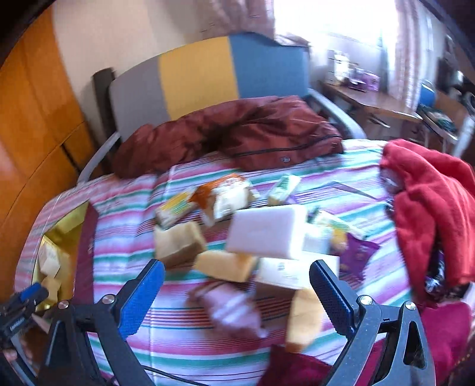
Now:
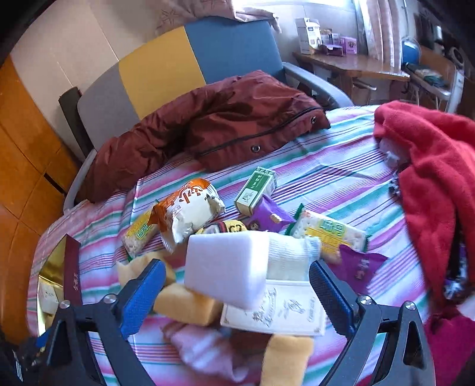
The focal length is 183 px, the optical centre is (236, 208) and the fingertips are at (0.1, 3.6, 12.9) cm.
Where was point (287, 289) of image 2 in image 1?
[310, 257]
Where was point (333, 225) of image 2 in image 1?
[340, 224]
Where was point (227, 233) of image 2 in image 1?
[274, 207]
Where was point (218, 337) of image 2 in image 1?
[247, 297]
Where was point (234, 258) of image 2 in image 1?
[282, 222]
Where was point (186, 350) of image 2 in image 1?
[217, 307]
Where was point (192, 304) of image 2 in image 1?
[233, 264]
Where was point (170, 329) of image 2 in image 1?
[200, 290]
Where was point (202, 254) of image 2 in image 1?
[250, 221]
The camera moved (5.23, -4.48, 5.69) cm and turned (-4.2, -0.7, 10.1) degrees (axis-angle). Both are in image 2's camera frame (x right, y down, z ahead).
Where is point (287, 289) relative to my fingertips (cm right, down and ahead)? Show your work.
Match in image 1: (310, 257)
Lens distortion: too large to triangulate
Estimated depth ~ 15.0 cm
Right of the camera ~ 4.6 cm
Down from the camera ~ 7.4 cm
Offset = (right, down, depth) - fingertips = (4.6, 7.4, 15.0) - (0.1, 3.6, 12.9) = (4.5, 3.8, 2.1) cm
Between the fingers? no
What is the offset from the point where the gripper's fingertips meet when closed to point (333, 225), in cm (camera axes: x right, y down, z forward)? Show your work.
Match in image 1: (340, 224)
Lens distortion: too large to triangulate
Estimated depth ~ 20.2 cm
Right of the camera ~ 11.9 cm
Down from the camera ~ 2.1 cm
Offset = (right, down, depth) - fingertips = (11.9, 2.1, 20.2) - (0.1, 3.6, 12.9) = (11.8, -1.5, 7.3) cm
Between the fingers? no
